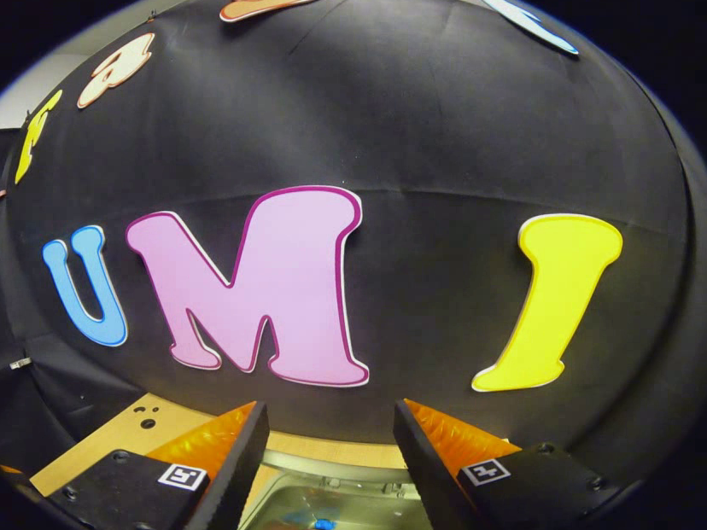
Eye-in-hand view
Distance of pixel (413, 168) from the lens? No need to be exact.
0.23 m
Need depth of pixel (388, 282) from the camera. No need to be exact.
0.26 m
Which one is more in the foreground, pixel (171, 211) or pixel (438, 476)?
pixel (438, 476)
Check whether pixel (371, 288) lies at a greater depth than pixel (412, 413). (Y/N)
Y
